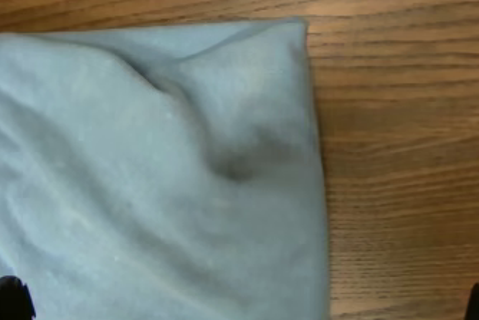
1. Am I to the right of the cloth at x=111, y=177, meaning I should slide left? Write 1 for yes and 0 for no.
1
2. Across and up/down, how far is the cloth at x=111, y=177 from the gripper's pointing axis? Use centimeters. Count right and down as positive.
(-7.8, 6.0)
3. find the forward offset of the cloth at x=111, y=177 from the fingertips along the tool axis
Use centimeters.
15.5
